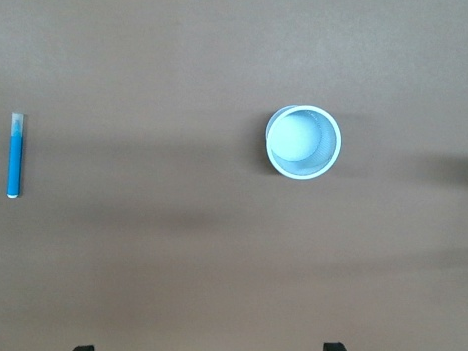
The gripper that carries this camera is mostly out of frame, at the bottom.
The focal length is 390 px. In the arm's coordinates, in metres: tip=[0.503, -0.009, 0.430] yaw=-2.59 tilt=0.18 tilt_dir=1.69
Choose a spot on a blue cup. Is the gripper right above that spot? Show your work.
Blue cup: at (303, 140)
Spot straight below the gripper: (248, 169)
Gap right in the picture: about 0.081 m
Gap up in the picture: about 0.043 m
Picture right, in the arm's axes = (cos(yaw), sin(yaw)) = (cos(-2.59), sin(-2.59)) = (-0.852, -0.524)
Picture up, in the arm's axes = (-sin(yaw), cos(yaw)) = (0.524, -0.852)
Move = gap right * picture right + gap up * picture up = 0.081 * (-0.852, -0.524) + 0.043 * (0.524, -0.852) = (-0.046, -0.079) m
Target = tip + move = (0.503, -0.009) + (-0.046, -0.079) = (0.457, -0.088) m
Length of the move = sqrt((-0.046)^2 + (-0.079)^2) = 0.091 m
Lined up (within 0.02 m)? 0.091 >= 0.02, so no
